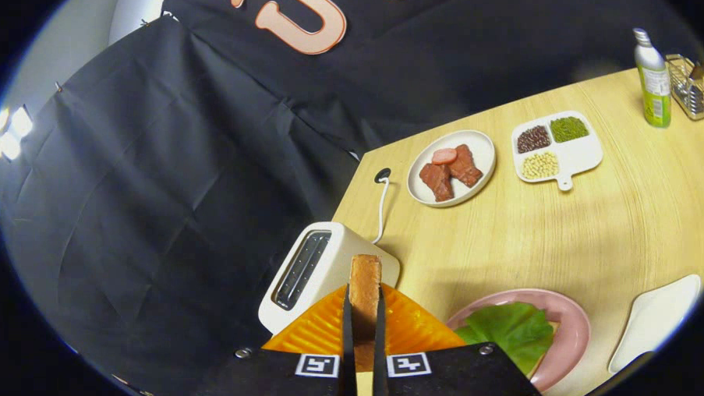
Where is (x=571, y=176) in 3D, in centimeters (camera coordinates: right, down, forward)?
(33.1, -3.0, 27.9)

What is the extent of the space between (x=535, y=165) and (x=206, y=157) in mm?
1020

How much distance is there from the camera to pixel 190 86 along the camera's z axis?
82.8 centimetres

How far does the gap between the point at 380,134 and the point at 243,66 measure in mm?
700

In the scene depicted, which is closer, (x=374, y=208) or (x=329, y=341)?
(x=329, y=341)

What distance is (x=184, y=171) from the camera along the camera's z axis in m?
0.82

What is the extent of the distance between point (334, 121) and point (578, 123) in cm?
92.0

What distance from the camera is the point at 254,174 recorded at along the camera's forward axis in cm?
97.8

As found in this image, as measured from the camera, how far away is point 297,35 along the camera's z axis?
2.186 ft

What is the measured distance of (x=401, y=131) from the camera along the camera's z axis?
3.112 ft

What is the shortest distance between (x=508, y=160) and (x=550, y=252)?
22.3 centimetres

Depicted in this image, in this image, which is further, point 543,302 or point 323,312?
point 543,302

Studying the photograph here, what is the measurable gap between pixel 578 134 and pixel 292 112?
40.49 inches

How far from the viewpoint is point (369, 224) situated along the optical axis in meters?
0.60

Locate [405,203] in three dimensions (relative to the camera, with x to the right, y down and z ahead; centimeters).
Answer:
(11.7, 1.4, 55.7)

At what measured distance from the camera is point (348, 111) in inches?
38.66

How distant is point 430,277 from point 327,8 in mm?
797

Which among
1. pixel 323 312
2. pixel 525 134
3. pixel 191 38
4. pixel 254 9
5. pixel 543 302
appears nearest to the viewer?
pixel 323 312

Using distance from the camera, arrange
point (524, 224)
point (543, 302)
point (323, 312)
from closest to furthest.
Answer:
1. point (323, 312)
2. point (543, 302)
3. point (524, 224)

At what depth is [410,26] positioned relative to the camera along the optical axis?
49.8 cm

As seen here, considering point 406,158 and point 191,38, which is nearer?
point 406,158

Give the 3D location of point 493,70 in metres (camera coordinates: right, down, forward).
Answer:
(0.367, -0.375, 0.510)

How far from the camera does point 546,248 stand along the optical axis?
265 mm
